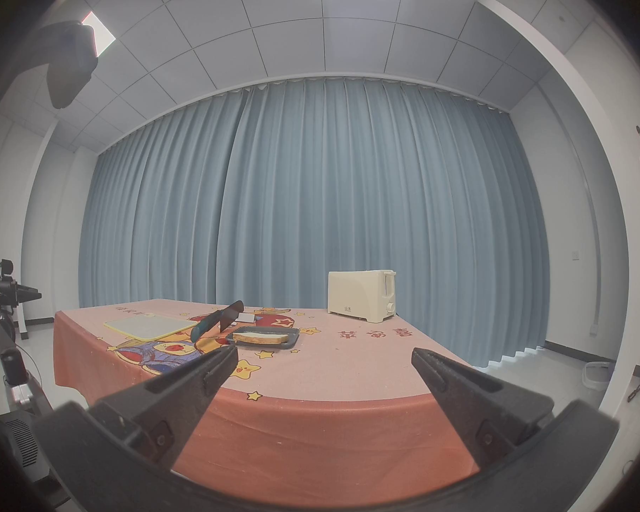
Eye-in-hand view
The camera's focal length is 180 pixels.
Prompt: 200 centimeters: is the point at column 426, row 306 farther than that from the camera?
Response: nope

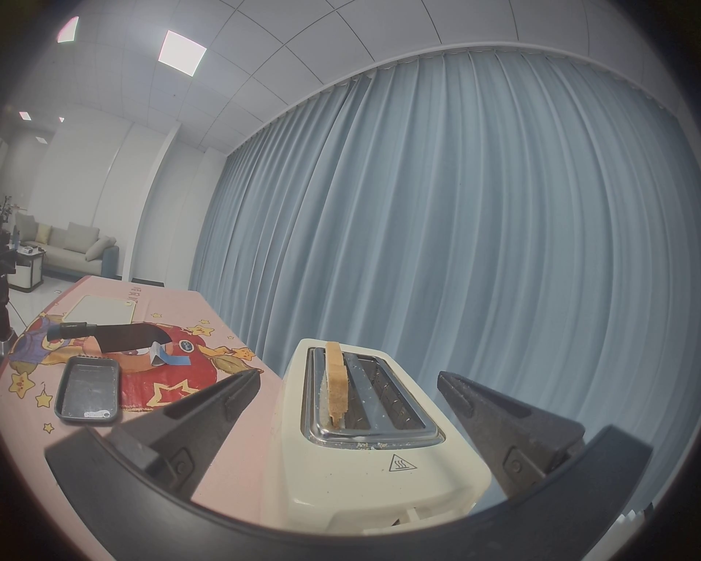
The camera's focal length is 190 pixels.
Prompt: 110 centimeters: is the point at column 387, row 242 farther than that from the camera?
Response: nope

